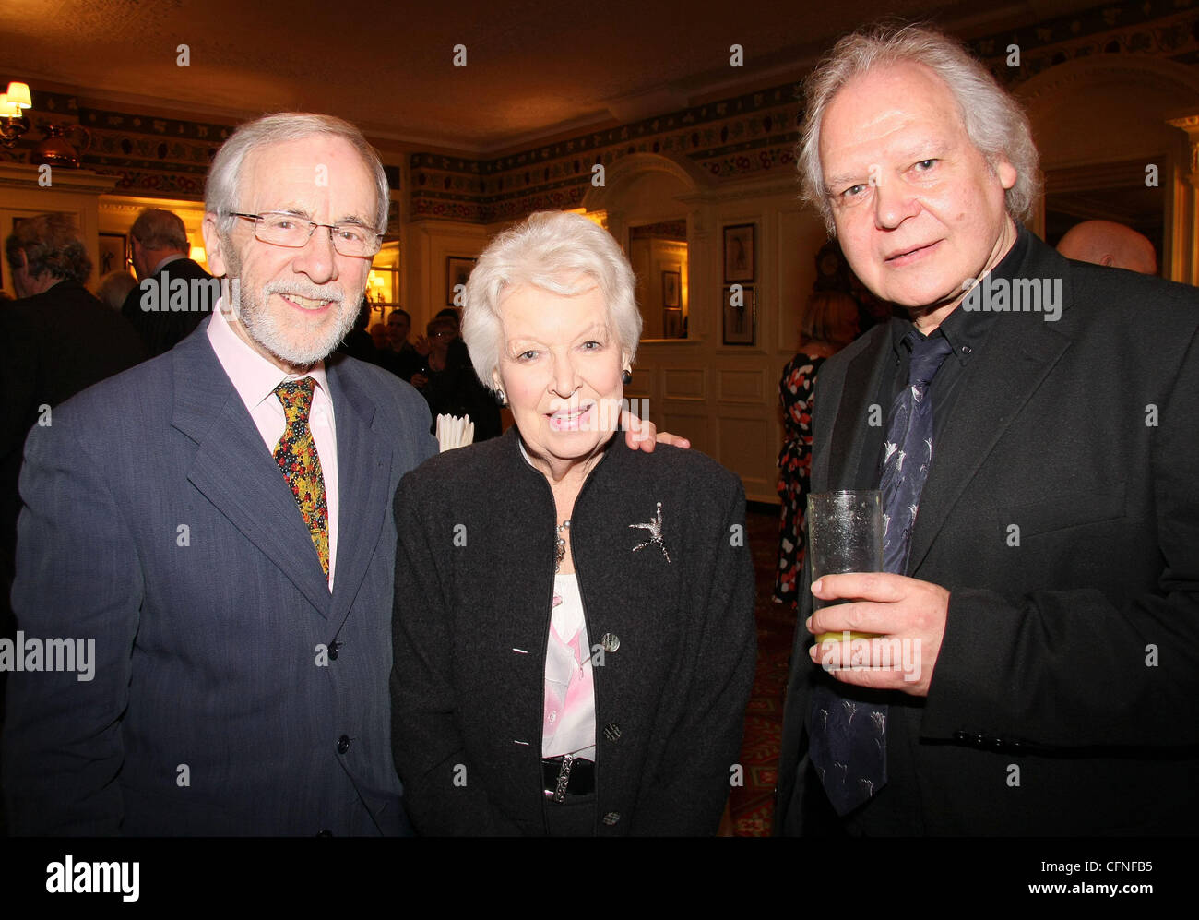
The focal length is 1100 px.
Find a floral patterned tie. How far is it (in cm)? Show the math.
Pixel: (303, 463)
Endpoints: (289, 382), (325, 579)
Apparent size = sqrt((325 - 289)**2 + (579 - 382)**2) = 200 px
Actual size ~ 20.9 cm
Distance from the camera = focal length * actual size / apparent size = 1100 * 20.9 / 200 = 115.0 cm
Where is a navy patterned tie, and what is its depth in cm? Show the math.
Pixel: (902, 489)
Endpoints: (837, 810), (931, 339)
Apparent size = sqrt((931 - 837)**2 + (810 - 339)**2) = 480 px
Actual size ~ 47.5 cm
Distance from the camera = focal length * actual size / apparent size = 1100 * 47.5 / 480 = 108.9 cm
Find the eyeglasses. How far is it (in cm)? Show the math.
Pixel: (303, 232)
Endpoints: (229, 215), (382, 244)
Apparent size = sqrt((382 - 229)**2 + (244 - 215)**2) = 156 px
Actual size ~ 15.9 cm
Distance from the camera = focal length * actual size / apparent size = 1100 * 15.9 / 156 = 112.1 cm
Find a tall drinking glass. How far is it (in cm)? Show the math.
Pixel: (844, 540)
Endpoints: (832, 639), (850, 489)
Apparent size = sqrt((850 - 832)**2 + (639 - 489)**2) = 151 px
Actual size ~ 13.1 cm
Distance from the camera = focal length * actual size / apparent size = 1100 * 13.1 / 151 = 95.4 cm
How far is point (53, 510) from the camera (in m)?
0.997
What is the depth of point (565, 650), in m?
1.133
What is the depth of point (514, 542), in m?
1.146
